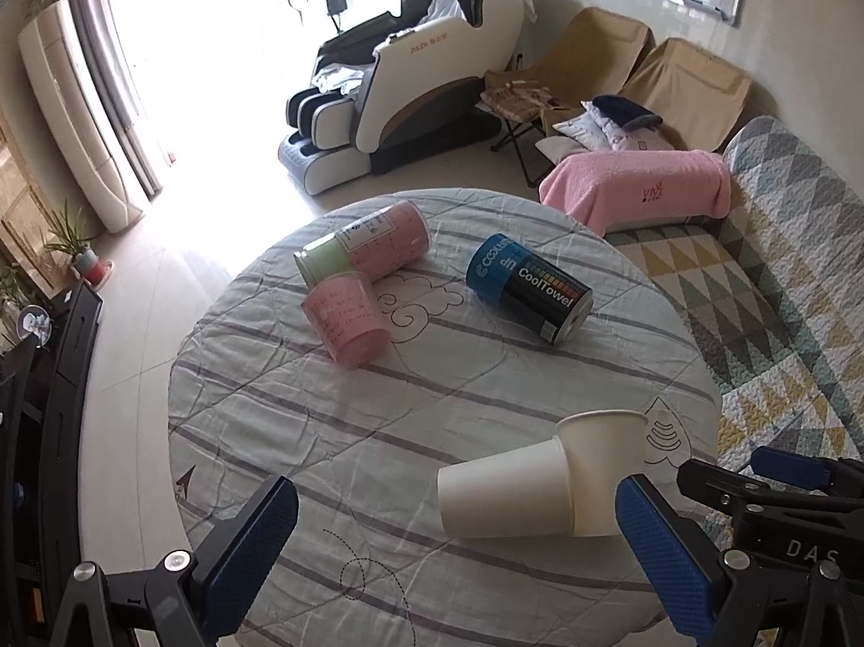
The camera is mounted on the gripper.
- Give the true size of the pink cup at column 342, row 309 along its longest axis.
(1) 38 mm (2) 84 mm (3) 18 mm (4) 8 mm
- (2)
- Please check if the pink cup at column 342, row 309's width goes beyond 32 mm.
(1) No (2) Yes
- (2)
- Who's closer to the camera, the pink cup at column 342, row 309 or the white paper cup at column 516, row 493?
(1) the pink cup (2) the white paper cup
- (2)
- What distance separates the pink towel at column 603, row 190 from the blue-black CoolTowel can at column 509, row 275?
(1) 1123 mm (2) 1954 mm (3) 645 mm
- (3)
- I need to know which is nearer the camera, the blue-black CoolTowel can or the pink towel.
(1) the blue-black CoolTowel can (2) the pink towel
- (1)
